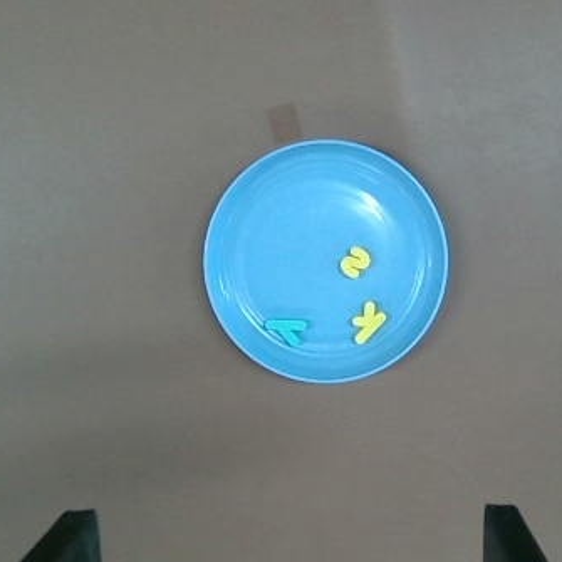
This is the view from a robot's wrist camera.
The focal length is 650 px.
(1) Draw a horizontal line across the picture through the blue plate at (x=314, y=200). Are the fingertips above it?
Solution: No.
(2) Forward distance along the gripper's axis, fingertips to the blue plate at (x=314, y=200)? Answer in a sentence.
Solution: Along where the gripper points, the separation between its tips and the blue plate at (x=314, y=200) is 0.383 meters.
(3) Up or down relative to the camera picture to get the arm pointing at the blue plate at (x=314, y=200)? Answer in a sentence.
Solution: In the wrist camera frame, the gripper points at the blue plate at (x=314, y=200) by going up.
